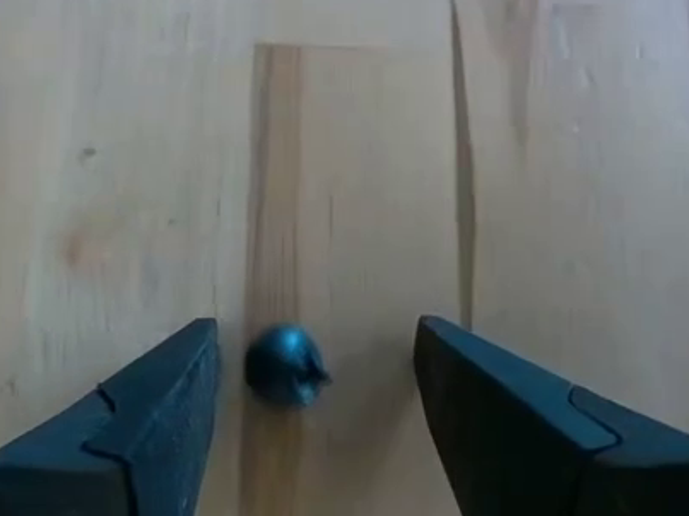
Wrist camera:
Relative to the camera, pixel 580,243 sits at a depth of 0.12 metres.
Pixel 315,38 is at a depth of 0.12 metres.
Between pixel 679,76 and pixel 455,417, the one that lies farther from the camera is pixel 679,76.
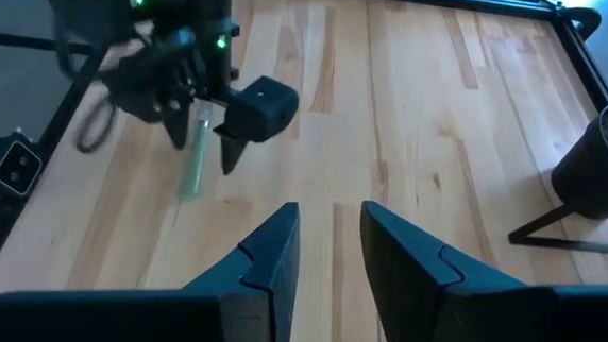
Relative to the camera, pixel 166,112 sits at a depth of 0.27 metres.
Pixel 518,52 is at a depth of 0.57 metres.
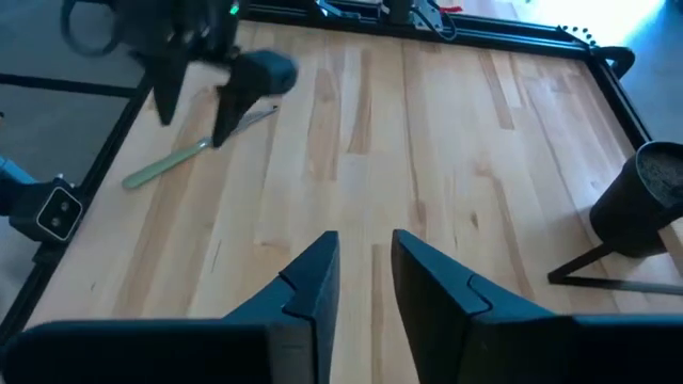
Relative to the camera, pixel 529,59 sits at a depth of 0.63 metres.
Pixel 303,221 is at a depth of 0.40 metres.
